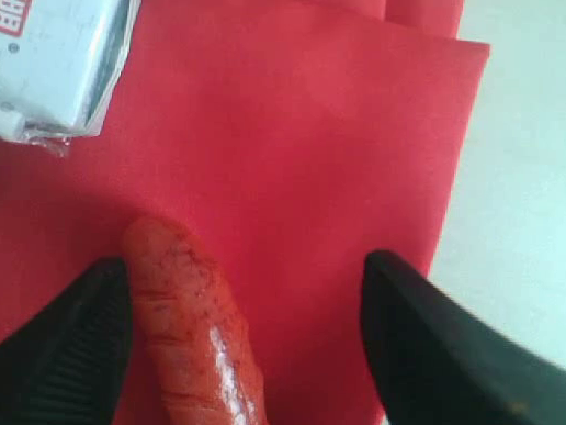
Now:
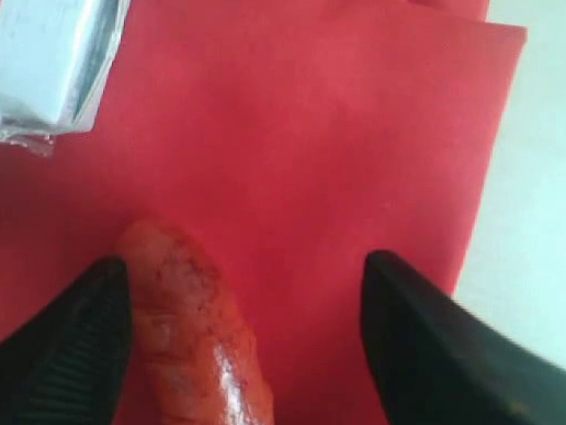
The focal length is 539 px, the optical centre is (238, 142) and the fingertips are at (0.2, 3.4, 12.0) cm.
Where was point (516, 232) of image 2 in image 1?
[483, 228]
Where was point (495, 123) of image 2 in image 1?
[462, 130]
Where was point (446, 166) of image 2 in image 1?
[419, 168]
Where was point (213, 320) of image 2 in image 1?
[210, 305]
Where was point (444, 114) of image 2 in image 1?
[417, 122]
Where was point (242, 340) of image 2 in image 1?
[236, 324]
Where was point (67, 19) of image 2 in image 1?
[83, 36]
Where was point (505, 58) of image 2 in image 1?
[470, 72]
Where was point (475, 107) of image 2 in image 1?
[444, 114]
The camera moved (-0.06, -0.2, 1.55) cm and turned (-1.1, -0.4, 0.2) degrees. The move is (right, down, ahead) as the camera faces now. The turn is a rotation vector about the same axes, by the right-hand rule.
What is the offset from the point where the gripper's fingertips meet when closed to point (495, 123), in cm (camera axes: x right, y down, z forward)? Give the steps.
In image 1: (462, 130)
Lens distortion: small
Corrected for the turn = (462, 130) rotated by (1.1, 0.4, -0.2) degrees = (467, 119)
Shift in x = 467 - 495 = -28 px
Pixels from centre = 467 - 238 = 229 px
Depth = (focal length * move right - pixels from centre * move ahead) / shift = (539 * (-0.06) - 229 * 1.55) / (-28) = (-32.34 - 354.95) / (-28) = -387.29 / (-28) = 13.8 cm
Right of the camera = (x - centre x) * depth / focal length = (495 - 238) * 13.8 / 539 = 6.6 cm
Down from the camera = (y - centre y) * depth / focal length = (123 - 142) * 13.8 / 539 = -0.5 cm
Offset = (right, down, depth) - fingertips = (6.6, -0.5, 13.8) - (0.2, 3.4, 12.0) = (6.4, -3.9, 1.8) cm
Between the fingers? no
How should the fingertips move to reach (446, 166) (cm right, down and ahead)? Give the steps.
In image 1: (419, 168)
Lens distortion: small
Corrected for the turn = (419, 168) rotated by (1.1, 0.4, -0.2) degrees = (423, 157)
Shift in x = 423 - 446 = -23 px
Pixels from centre = 423 - 238 = 185 px
Depth = (focal length * move right - pixels from centre * move ahead) / shift = (539 * (-0.06) - 185 * 1.55) / (-23) = (-32.34 - 286.75) / (-23) = -319.09 / (-23) = 13.9 cm
Right of the camera = (x - centre x) * depth / focal length = (446 - 238) * 13.9 / 539 = 5.4 cm
Down from the camera = (y - centre y) * depth / focal length = (166 - 142) * 13.9 / 539 = 0.6 cm
Offset = (right, down, depth) - fingertips = (5.4, 0.6, 13.9) - (0.2, 3.4, 12.0) = (5.2, -2.8, 1.9) cm
Between the fingers? no
